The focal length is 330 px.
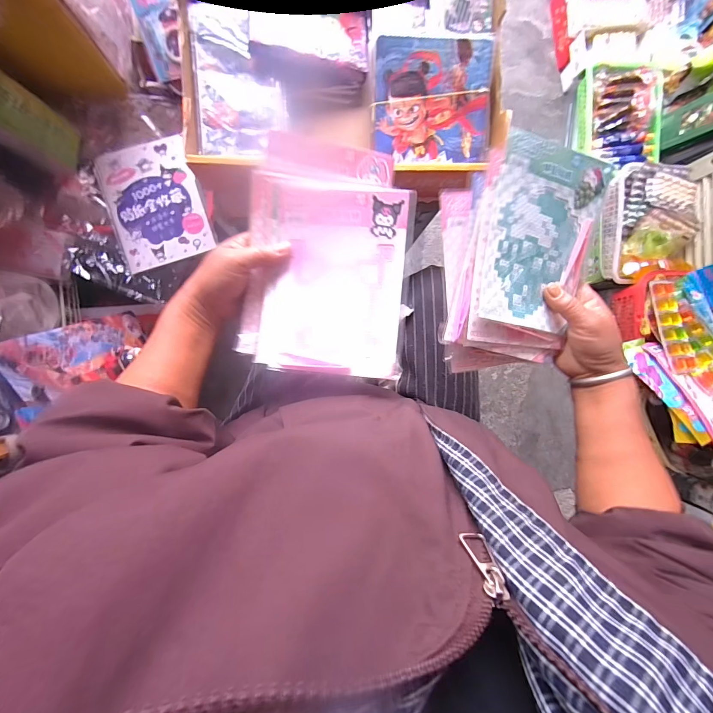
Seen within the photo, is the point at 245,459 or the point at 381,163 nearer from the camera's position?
the point at 245,459

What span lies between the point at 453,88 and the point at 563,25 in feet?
2.672

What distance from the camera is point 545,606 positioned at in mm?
136

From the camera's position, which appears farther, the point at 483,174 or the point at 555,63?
the point at 555,63

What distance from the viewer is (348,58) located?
16.12 inches

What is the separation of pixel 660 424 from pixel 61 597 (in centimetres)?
105.5

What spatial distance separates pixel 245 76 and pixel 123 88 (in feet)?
0.850

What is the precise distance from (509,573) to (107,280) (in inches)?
25.08

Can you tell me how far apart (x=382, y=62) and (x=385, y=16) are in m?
0.084

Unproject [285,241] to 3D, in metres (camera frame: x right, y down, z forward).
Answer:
(-0.073, -0.117, 0.337)

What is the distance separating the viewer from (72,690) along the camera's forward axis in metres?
0.102

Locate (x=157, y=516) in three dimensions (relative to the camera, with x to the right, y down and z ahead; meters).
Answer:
(-0.087, 0.069, 0.144)

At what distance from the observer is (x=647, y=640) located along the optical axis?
0.424 ft

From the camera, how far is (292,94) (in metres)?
0.415

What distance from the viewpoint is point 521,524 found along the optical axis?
168 mm

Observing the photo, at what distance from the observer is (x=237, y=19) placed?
38.9 centimetres

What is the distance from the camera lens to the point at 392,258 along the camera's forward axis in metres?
0.326

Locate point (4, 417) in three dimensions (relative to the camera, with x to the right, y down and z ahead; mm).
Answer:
(-322, 55, 303)

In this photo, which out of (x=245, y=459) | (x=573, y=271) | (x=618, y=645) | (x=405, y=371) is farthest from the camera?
(x=405, y=371)

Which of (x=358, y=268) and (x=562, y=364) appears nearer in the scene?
(x=358, y=268)

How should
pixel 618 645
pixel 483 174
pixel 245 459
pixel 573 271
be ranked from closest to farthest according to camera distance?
pixel 618 645
pixel 245 459
pixel 483 174
pixel 573 271

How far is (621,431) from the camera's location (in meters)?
0.338
